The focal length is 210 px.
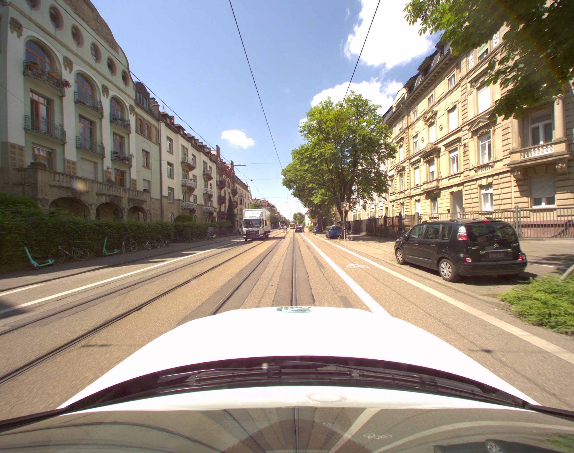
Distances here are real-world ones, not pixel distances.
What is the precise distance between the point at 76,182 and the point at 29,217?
6.95 m

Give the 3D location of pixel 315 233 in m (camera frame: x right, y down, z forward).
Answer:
(4.47, 1.43, 40.22)

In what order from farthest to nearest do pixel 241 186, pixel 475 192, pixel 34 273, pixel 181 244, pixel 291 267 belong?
pixel 241 186, pixel 181 244, pixel 475 192, pixel 34 273, pixel 291 267

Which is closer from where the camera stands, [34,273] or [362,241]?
[34,273]

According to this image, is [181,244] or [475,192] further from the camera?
[181,244]

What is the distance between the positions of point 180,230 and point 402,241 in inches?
833

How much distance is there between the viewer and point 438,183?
21459mm

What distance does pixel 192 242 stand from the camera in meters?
22.7

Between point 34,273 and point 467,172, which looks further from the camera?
point 467,172

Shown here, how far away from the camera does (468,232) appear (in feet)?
17.3

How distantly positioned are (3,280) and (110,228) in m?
6.09

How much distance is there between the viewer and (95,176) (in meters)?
18.5

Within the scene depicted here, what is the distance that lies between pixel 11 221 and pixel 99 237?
3833mm

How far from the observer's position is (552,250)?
8.41 meters

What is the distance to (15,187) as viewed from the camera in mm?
12860

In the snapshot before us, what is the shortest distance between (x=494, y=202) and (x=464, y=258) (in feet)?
48.9

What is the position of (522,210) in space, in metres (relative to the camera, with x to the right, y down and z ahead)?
(15.07, -0.94, 13.95)

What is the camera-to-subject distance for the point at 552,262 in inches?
260

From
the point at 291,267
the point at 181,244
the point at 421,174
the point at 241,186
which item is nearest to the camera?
the point at 291,267

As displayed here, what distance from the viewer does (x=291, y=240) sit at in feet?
73.3

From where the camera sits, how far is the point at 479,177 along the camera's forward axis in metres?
16.7

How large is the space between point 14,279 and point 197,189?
33467 mm

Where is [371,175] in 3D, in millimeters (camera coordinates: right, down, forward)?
(7353, -4490, 19634)
